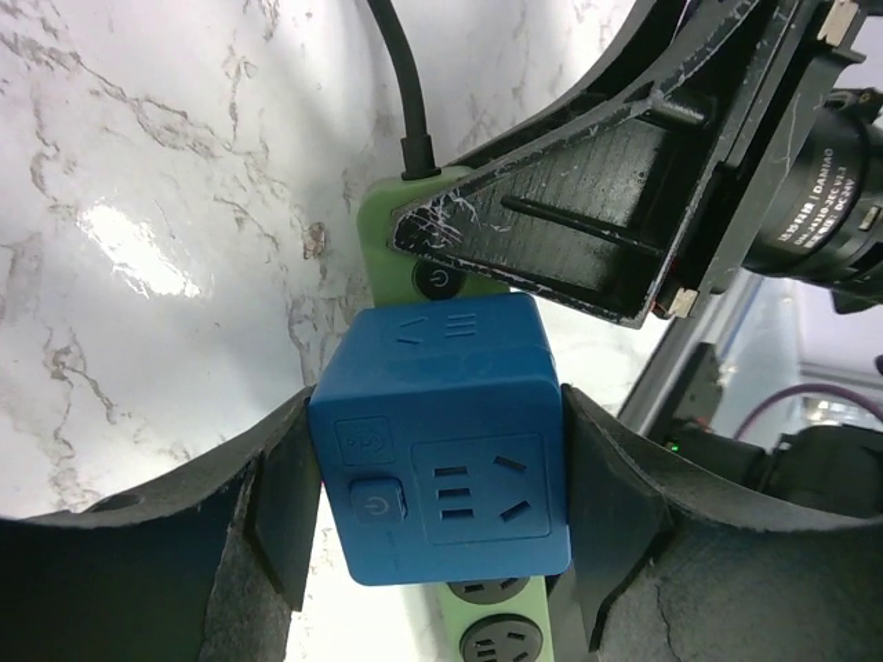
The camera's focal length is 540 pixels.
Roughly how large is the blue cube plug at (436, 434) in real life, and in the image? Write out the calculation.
Real size ≈ 7.7 cm
Edge pixels: (426, 303), (449, 581)
Size in the image = √((449 − 426)² + (581 − 303)²) = 279 px
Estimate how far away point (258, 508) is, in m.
0.09
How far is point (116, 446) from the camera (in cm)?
15.1
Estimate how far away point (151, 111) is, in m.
0.14
